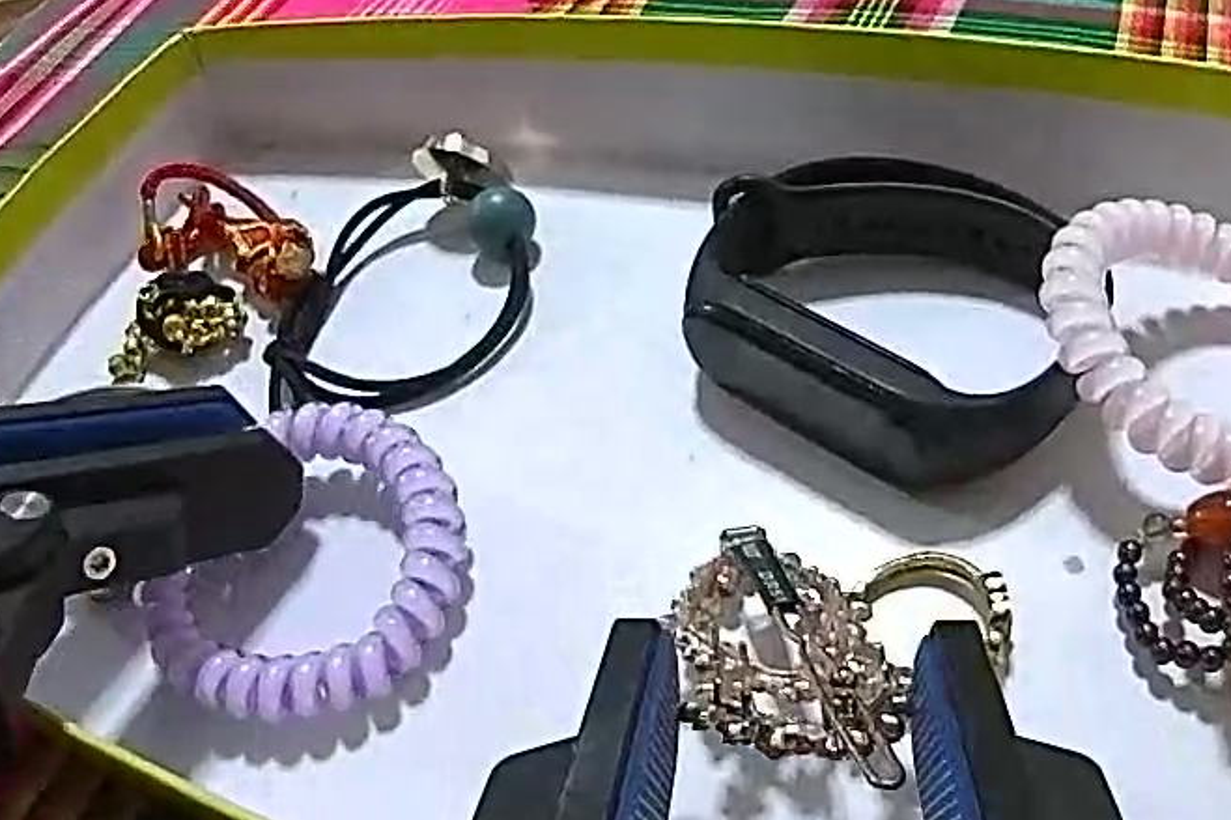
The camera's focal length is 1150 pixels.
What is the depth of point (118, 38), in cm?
31.9
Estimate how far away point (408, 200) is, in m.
0.219
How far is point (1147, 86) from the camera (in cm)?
18.3
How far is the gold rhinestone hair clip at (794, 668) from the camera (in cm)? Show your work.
Real span ≈ 2.3 cm
Edges: (770, 756), (822, 569)
Span in pixels = √((822 - 770)² + (756 - 569)²) = 194 px
Distance = focal length · real span / span in pixels = 1150 · 2.3 / 194 = 13.6 cm
